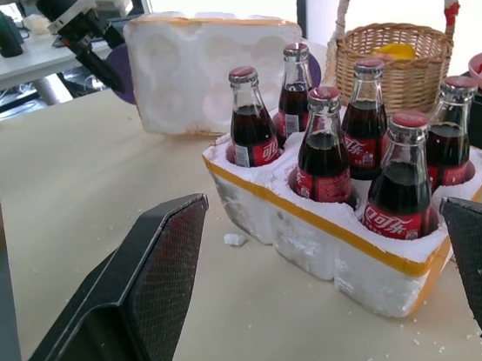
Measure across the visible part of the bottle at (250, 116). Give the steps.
Physical span ≈ 3.6 cm
Opposite edges: (231, 120), (267, 113)
Span in the image = √((267 - 231)² + (120 - 113)²) = 37 px
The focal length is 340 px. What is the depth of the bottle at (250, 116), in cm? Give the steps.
Depth = focal length · physical span / span in the image = 340 · 3.6 / 37 = 33.1 cm
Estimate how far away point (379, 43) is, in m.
0.68
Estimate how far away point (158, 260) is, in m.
0.07
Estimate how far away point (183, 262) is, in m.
0.08
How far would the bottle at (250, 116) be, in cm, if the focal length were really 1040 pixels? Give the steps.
Depth = focal length · physical span / span in the image = 1040 · 3.6 / 37 = 101.2 cm
